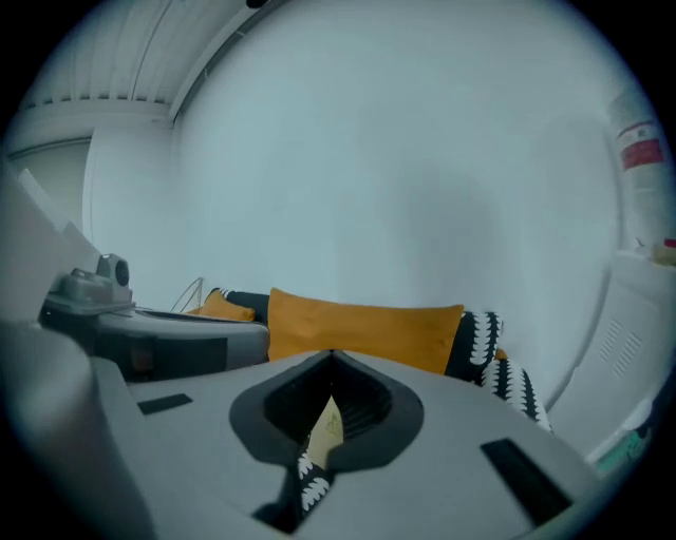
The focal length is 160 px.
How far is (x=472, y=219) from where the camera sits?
0.324 metres

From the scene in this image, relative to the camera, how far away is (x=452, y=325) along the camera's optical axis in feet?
0.857

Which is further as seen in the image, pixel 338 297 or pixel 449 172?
pixel 338 297

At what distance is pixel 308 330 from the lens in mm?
370

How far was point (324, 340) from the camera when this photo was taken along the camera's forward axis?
34.4 centimetres

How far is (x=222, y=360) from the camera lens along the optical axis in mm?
69

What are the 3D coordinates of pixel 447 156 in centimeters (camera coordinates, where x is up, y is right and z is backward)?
(29.6, 28.5, -31.5)

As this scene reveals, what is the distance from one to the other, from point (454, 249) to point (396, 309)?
232 mm

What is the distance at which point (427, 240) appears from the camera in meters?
0.390

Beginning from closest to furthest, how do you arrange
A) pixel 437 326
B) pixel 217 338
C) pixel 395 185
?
1. pixel 217 338
2. pixel 437 326
3. pixel 395 185

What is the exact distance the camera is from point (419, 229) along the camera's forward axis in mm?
394

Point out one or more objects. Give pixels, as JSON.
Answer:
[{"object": "cream book", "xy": [330, 425]}]

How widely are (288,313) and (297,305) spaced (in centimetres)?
3.3

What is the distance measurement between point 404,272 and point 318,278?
0.952 feet

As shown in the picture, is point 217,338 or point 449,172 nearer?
point 217,338

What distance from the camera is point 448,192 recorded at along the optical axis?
33.7 centimetres

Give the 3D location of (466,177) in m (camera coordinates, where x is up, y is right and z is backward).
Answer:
(0.235, 0.326, -0.306)

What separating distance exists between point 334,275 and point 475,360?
0.471 meters
